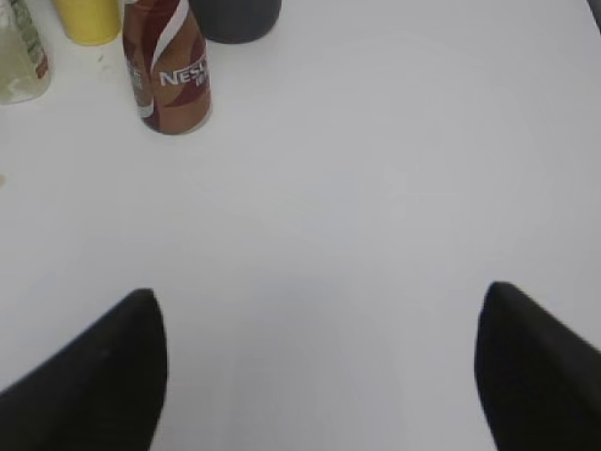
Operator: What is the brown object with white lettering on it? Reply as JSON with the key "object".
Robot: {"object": "bottle"}
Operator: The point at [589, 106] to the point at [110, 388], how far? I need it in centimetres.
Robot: 50.4 centimetres
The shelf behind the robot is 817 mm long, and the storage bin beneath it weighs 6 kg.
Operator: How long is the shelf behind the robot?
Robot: 817 mm
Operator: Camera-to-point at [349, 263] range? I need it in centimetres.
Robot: 40.2 centimetres
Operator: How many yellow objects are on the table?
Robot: There is one yellow object on the table.
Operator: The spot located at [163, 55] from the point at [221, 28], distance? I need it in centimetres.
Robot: 12.7 centimetres
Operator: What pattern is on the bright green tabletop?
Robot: The tabletop is plain white, not bright green, and has no pattern.
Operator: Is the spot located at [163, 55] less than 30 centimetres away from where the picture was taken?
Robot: no
